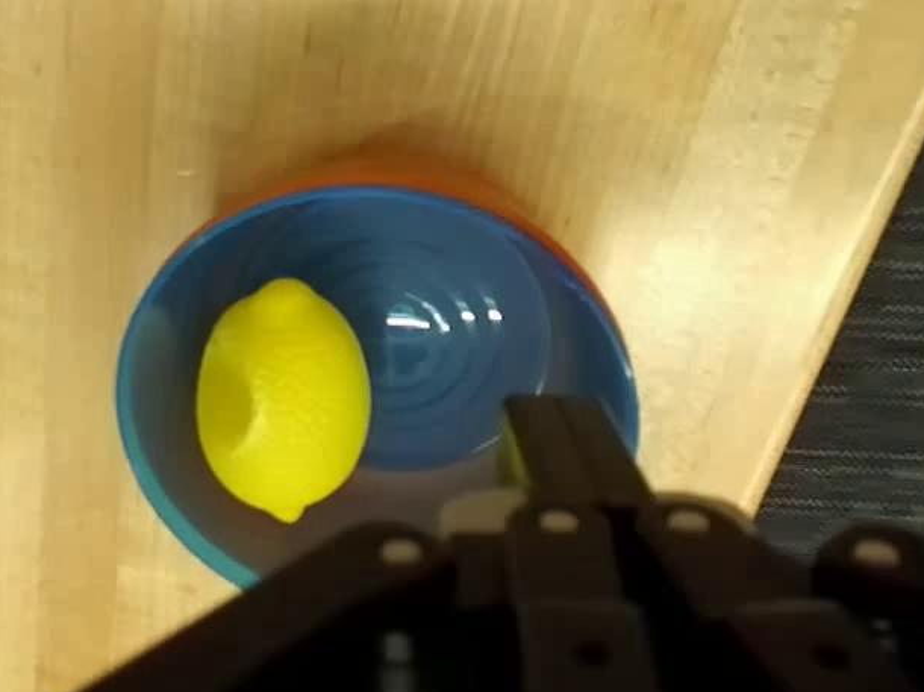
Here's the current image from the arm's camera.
> To grasp the lemon, what opening width is needed? Use inches. Roughly is fine.
2 inches
> I'd like the distance from the camera to the bowl. Use inches. Roughly is fine.
It's 11 inches away.
> Please compute the straight-line distance between the lemon seen at x=284, y=400 and the bowl seen at x=435, y=321. Use inches. Roughly is fine.
About 2 inches.
